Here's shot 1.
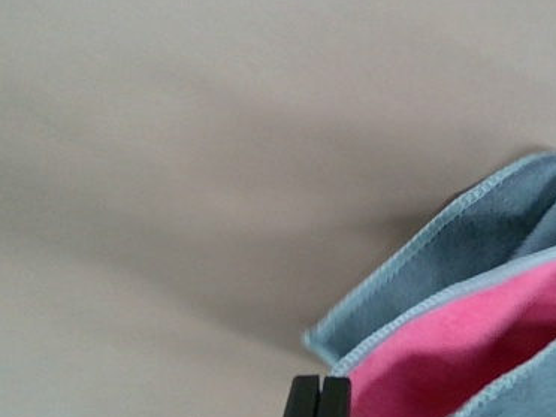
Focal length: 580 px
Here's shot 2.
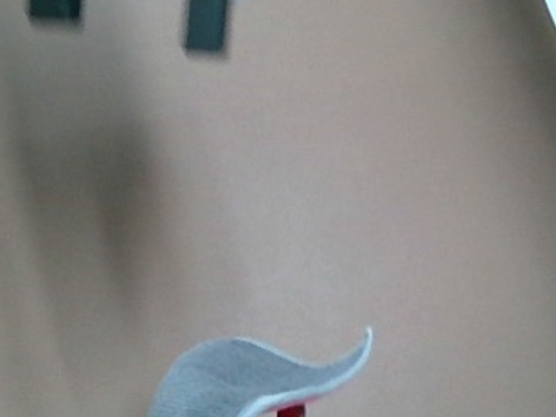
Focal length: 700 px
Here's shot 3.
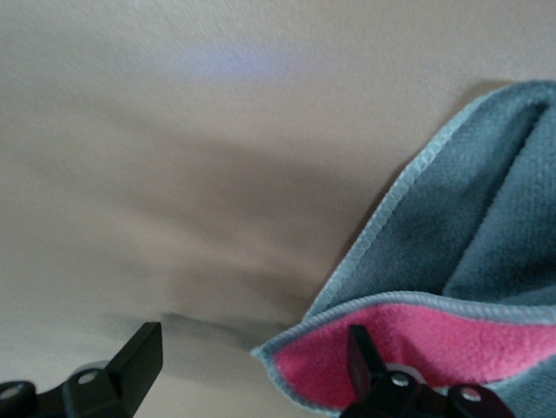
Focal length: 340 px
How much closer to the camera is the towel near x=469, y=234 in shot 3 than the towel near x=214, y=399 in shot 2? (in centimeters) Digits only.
9
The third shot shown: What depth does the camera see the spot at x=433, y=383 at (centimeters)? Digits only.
12
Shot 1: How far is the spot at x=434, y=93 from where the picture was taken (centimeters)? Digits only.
23
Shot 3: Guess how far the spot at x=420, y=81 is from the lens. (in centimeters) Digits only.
12
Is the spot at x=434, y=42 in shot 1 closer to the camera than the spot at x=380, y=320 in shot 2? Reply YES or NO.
YES
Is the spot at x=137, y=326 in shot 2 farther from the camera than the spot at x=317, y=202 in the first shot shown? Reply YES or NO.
YES
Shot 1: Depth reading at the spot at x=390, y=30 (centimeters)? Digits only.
23
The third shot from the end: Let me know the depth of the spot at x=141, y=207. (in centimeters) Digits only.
26
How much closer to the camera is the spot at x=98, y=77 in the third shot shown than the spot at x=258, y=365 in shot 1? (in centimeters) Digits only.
16
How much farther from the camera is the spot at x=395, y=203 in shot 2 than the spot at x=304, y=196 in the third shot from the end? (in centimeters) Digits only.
40
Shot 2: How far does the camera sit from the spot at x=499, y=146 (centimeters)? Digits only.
69
